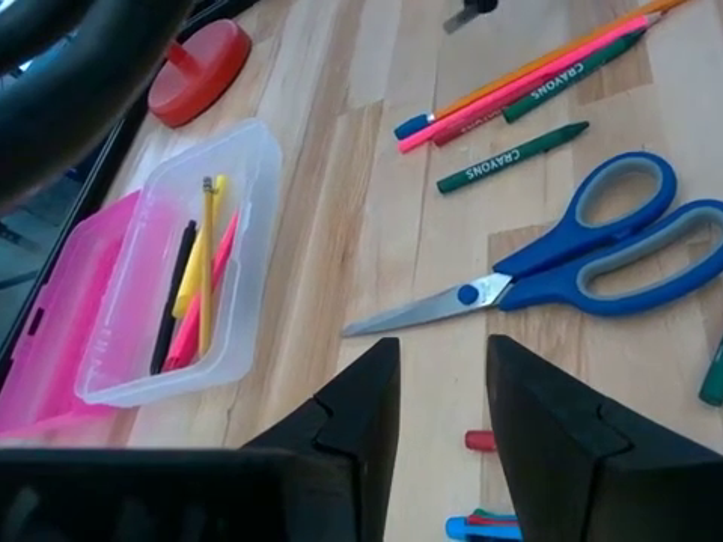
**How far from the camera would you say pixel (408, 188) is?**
0.31 meters

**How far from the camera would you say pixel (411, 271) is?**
0.28 meters

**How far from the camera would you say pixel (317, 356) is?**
0.29 meters

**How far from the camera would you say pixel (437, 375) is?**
0.23 meters

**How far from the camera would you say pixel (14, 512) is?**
0.04 meters

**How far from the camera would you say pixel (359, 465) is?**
0.06 meters

